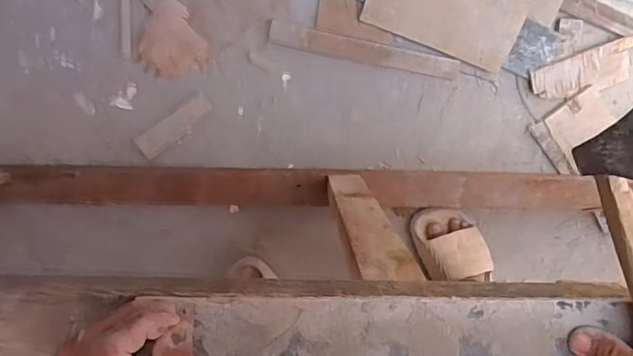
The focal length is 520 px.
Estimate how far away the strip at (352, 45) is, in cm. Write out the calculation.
Opposite edges: (269, 29), (457, 73)
Real size ≈ 35.5 cm
Size in pixels = √((457 − 269)² + (73 − 29)²) = 193 px
Depth = focal length × real size / size in pixels = 520 × 35.5 / 193 = 95.6 cm
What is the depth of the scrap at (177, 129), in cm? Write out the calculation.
Opposite edges: (140, 150), (209, 101)
Real size ≈ 15.3 cm
Size in pixels = √((209 − 140)² + (150 − 101)²) = 85 px
Depth = focal length × real size / size in pixels = 520 × 15.3 / 85 = 93.6 cm
